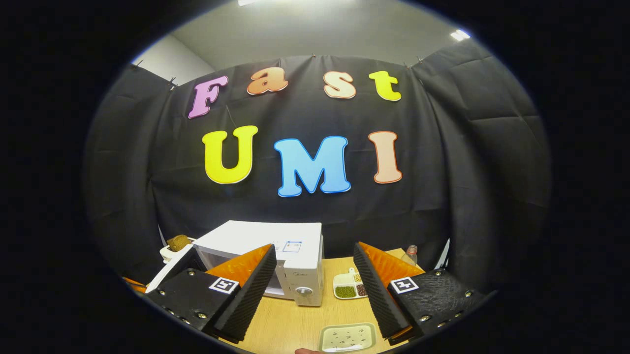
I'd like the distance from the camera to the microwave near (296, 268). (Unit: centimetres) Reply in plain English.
The z-distance from the camera to the microwave near (296, 268) is 30.3 cm.
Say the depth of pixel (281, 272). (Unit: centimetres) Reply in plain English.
Seen from the camera, pixel (281, 272) lies at a depth of 33.8 cm.
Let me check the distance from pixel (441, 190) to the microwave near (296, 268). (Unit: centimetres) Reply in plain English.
The segment joining pixel (441, 190) and the microwave near (296, 268) has a length of 77.6 cm.
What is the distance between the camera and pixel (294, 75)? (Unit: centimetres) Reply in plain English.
The estimated depth of pixel (294, 75) from the camera is 67.2 cm.
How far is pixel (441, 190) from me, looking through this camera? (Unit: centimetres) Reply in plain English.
The range from the camera to pixel (441, 190) is 61.4 cm.
